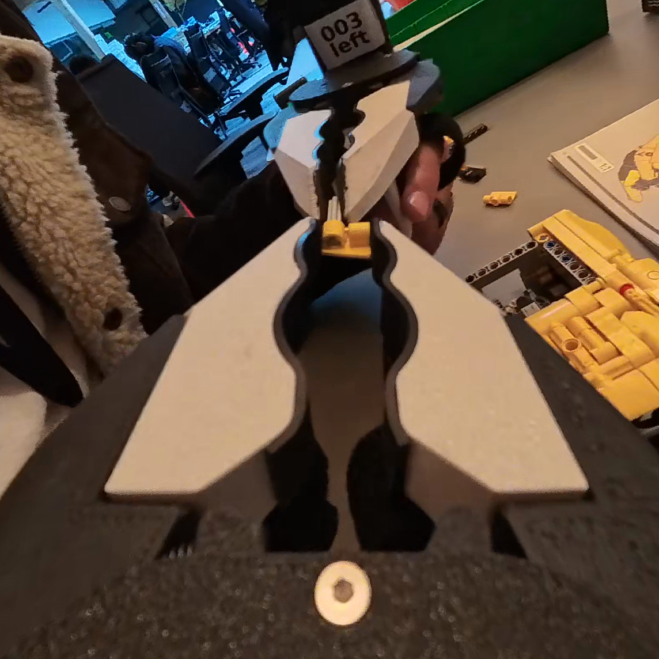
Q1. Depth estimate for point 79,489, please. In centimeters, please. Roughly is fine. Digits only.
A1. 7

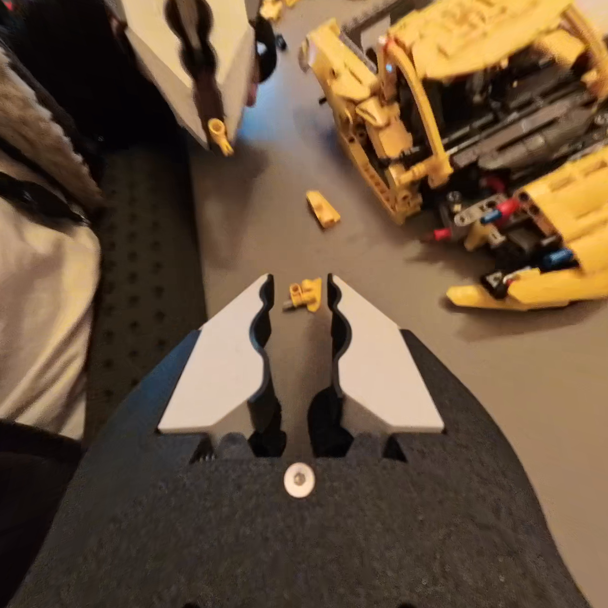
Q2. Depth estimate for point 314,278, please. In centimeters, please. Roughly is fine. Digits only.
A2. 18

